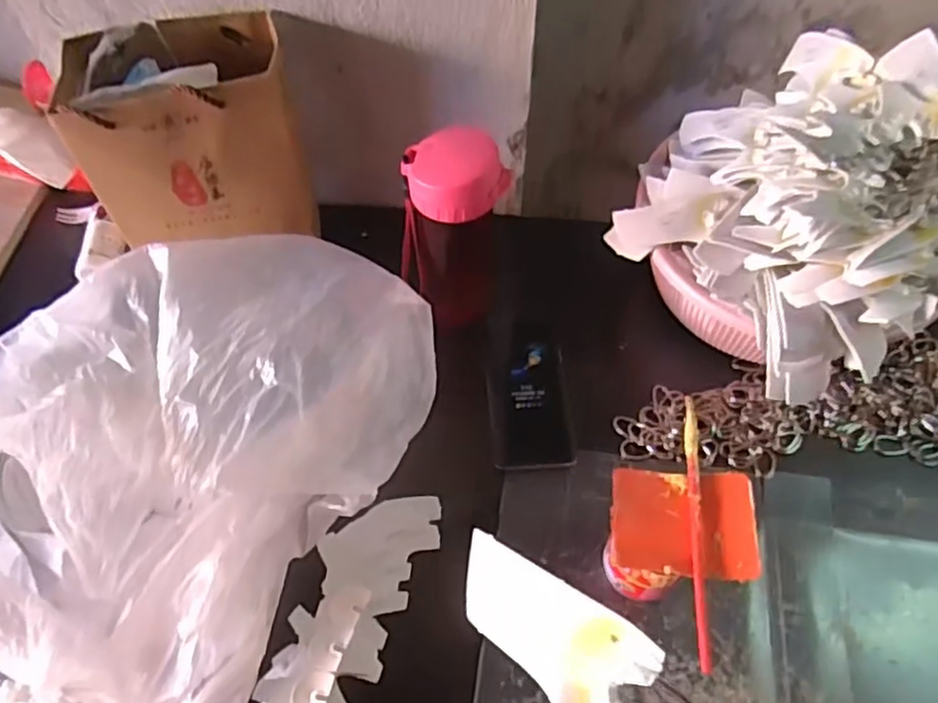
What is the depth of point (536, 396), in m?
0.630
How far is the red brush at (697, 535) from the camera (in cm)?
49.4
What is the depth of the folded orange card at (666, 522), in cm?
49.6
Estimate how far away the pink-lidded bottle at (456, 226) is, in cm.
59.7
